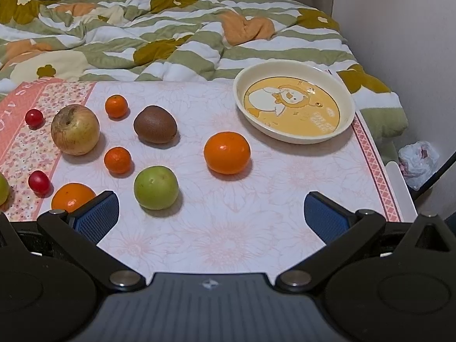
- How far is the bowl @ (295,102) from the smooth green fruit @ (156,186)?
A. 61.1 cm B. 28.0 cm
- B
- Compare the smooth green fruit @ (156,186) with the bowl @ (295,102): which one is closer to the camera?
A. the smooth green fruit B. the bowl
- A
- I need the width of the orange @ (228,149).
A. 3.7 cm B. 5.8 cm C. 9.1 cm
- B
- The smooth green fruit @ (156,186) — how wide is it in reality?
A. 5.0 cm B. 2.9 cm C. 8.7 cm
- A
